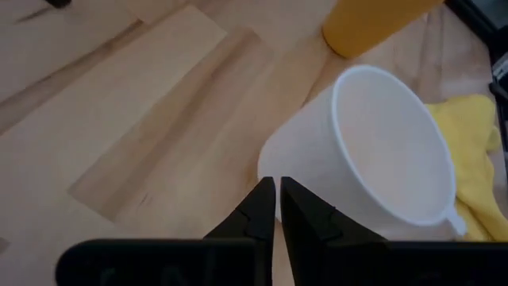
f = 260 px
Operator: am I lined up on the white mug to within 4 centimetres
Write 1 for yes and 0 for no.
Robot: 0
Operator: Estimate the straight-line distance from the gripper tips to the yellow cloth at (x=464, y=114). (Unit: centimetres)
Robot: My estimate: 32.6 centimetres.
